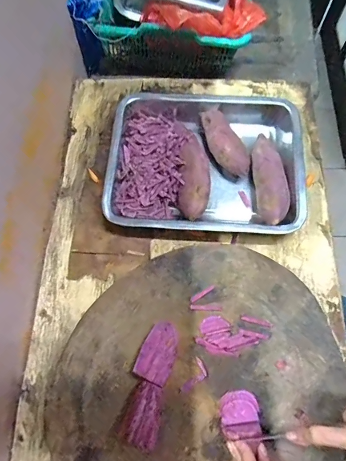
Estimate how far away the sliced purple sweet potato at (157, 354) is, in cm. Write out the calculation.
Edge pixels: (170, 323), (147, 381)
Real size ≈ 7.6 cm
Size in the image = √((170 - 147)² + (381 - 323)²) = 62 px
Focal length ≈ 350 px
Depth = focal length × real size / size in the image = 350 × 7.6 / 62 = 42.9 cm
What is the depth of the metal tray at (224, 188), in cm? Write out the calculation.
Edge pixels: (105, 171), (305, 171)
Real size ≈ 32.1 cm
Size in the image = 305 - 105 = 200 px
Depth = focal length × real size / size in the image = 350 × 32.1 / 200 = 56.2 cm
